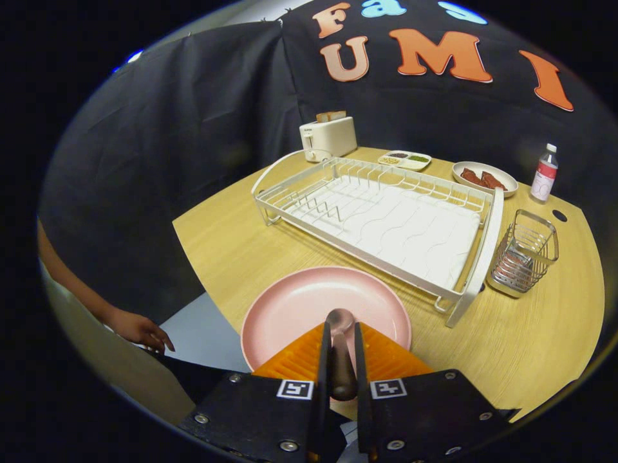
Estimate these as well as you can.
How much distance separates the camera from the divided dish @ x=405, y=159? Answer in m. Answer in JSON.
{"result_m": 0.586}
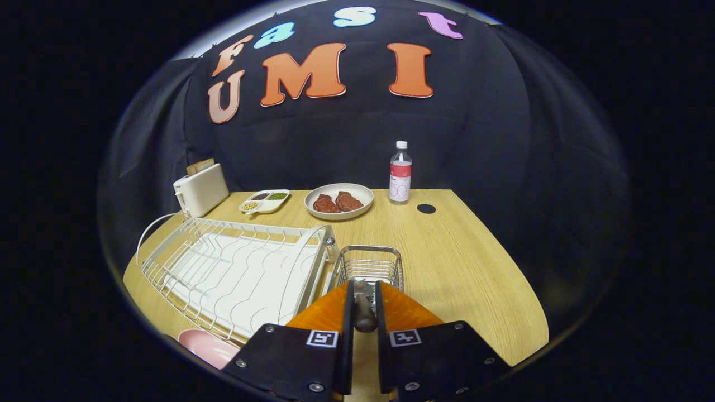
How much distance separates the camera from the white dish rack @ x=235, y=268? Answer in m. Answer in JSON.
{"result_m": 0.263}
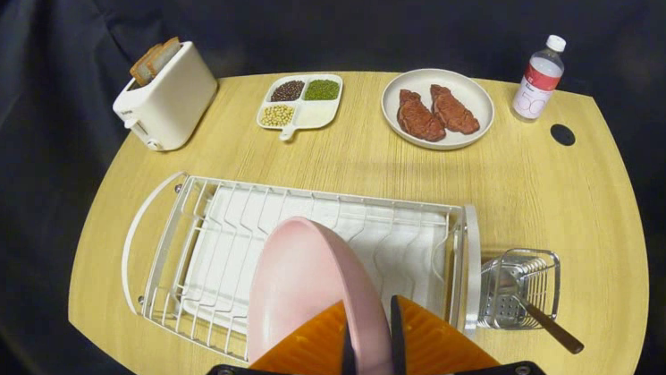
How much distance separates the camera from the surface at x=278, y=39? Answer in m. Answer in JSON.
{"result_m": 0.603}
